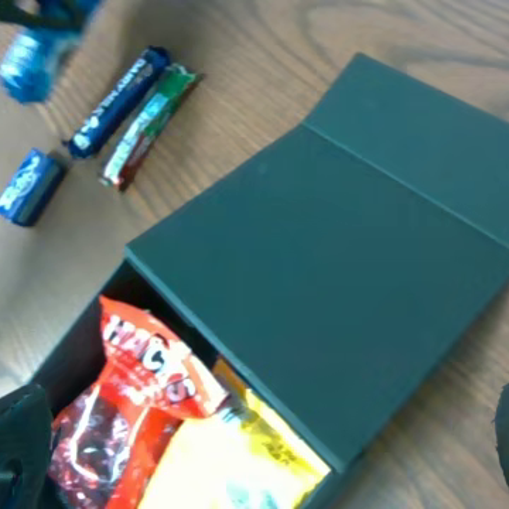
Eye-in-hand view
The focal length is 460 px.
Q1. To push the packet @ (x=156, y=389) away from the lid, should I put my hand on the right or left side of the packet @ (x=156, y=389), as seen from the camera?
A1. right

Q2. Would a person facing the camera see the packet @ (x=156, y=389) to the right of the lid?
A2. yes

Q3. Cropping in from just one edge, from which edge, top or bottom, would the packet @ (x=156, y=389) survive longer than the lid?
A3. top

